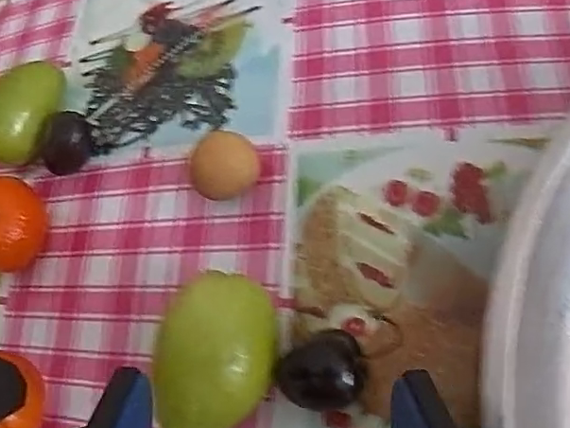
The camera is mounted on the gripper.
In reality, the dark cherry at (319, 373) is one inch wide.
